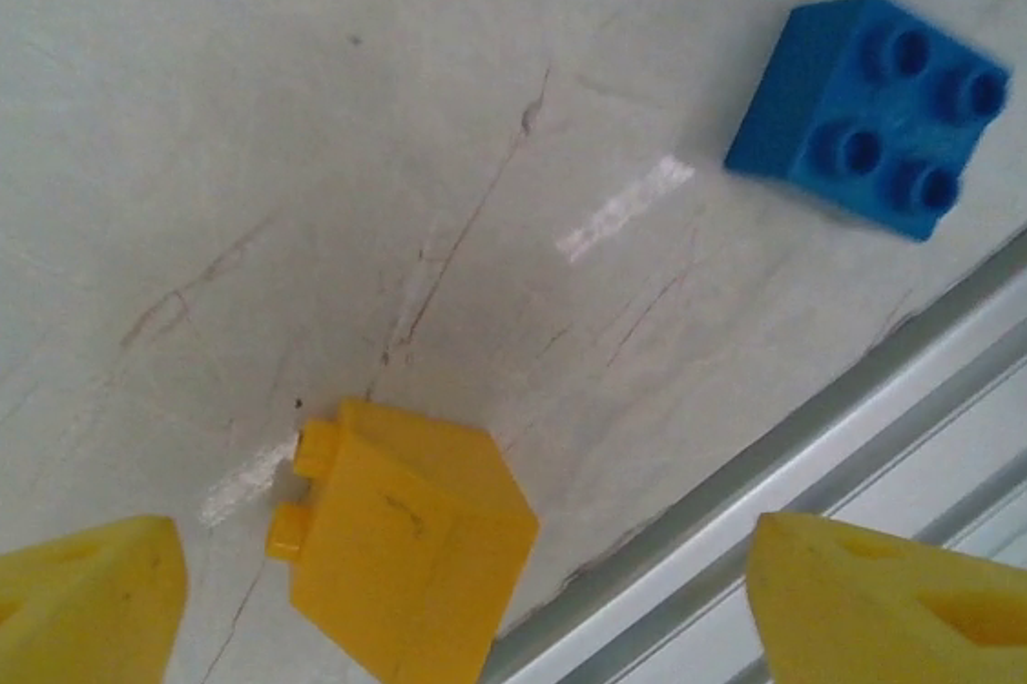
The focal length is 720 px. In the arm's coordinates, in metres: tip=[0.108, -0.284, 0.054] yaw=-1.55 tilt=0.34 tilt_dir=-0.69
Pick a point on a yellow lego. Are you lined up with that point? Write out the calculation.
Yellow lego: at (405, 542)
Where the gripper would land: (447, 511)
Offset right in the picture ~ -0.006 m
Offset up in the picture ~ -0.006 m
Picture right, in the arm's axes = (cos(yaw), sin(yaw)) = (cos(-1.55), sin(-1.55)) = (0.021, -1.000)
Picture up, in the arm's axes = (-sin(yaw), cos(yaw)) = (1.000, 0.021)
Move = offset right * picture right + offset up * picture up = -0.006 * (0.021, -1.000) + (-0.006) * (1.000, 0.021) = (-0.006, 0.006) m
Goal = tip + move = (0.108, -0.284) + (-0.006, 0.006) = (0.102, -0.278) m
Length of the move = sqrt((-0.006)**2 + 0.006**2) = 0.008 m
Lined up (within 0.02 m)? 0.008 < 0.02, so yes
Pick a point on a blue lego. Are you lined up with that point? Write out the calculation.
Blue lego: at (871, 115)
Where the gripper would land: (447, 511)
Offset right in the picture ~ 0.071 m
Offset up in the picture ~ 0.056 m
Picture right, in the arm's axes = (cos(yaw), sin(yaw)) = (cos(-1.55), sin(-1.55)) = (0.021, -1.000)
Picture up, in the arm's axes = (-sin(yaw), cos(yaw)) = (1.000, 0.021)
Move = offset right * picture right + offset up * picture up = 0.071 * (0.021, -1.000) + 0.056 * (1.000, 0.021) = (0.057, -0.070) m
Goal = tip + move = (0.108, -0.284) + (0.057, -0.070) = (0.165, -0.354) m
Length of the move = sqrt(0.057**2 + (-0.070)**2) = 0.090 m
Lined up (within 0.02 m)? 0.090 >= 0.02, so no
